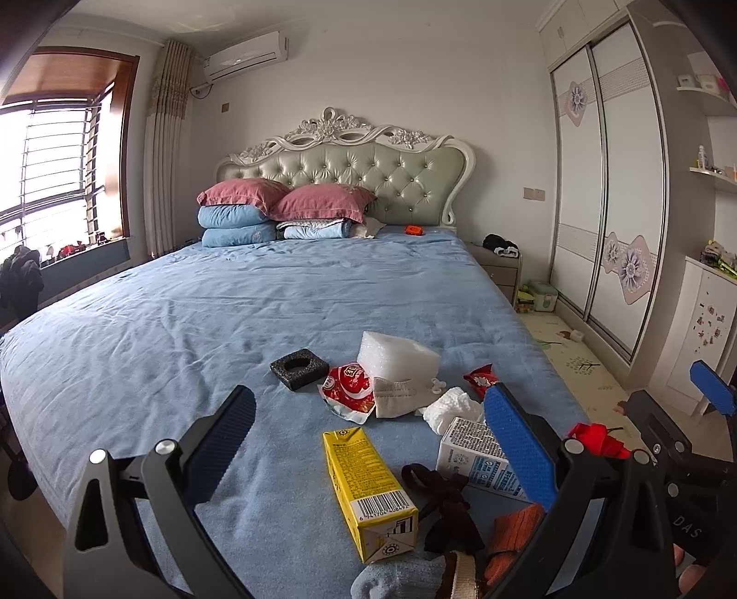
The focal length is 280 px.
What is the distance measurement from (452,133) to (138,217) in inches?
100.29

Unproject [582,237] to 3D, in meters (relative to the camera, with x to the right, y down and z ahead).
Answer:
(1.452, -0.488, 1.501)

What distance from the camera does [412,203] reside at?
191.8cm

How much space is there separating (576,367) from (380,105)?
2.20 m

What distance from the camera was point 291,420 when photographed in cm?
31.3

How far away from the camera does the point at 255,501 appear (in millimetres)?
202

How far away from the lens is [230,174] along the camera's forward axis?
204.4cm

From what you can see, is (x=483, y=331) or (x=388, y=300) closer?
(x=483, y=331)

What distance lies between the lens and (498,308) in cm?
64.7

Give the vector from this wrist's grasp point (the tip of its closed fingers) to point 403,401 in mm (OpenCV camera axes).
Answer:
(38, 71, 180)

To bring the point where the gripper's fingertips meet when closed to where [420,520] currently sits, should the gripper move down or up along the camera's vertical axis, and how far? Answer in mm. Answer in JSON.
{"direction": "down", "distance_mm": 136}

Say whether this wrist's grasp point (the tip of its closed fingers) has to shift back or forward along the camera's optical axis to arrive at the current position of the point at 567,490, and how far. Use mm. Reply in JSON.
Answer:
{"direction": "back", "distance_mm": 84}

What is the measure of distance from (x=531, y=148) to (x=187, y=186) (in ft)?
9.90

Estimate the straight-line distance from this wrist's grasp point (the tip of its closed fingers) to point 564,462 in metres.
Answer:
0.09

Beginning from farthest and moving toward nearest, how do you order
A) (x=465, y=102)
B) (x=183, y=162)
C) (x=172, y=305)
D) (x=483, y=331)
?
1. (x=183, y=162)
2. (x=465, y=102)
3. (x=172, y=305)
4. (x=483, y=331)

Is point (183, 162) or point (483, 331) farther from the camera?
point (183, 162)

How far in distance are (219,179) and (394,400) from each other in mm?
2550

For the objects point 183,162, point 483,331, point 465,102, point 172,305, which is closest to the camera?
point 483,331

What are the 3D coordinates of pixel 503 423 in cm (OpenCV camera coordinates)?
(5.0, 4.4, 9.3)

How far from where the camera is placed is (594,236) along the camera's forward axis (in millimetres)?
1349

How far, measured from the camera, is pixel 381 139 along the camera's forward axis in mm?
1823

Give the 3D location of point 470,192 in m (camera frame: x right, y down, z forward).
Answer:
(0.755, -0.875, 1.935)

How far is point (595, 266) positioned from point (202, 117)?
3.49m

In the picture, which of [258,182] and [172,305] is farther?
[258,182]

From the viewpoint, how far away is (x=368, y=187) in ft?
6.33

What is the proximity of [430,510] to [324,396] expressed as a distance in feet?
0.65

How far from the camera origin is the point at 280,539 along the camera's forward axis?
0.17 m
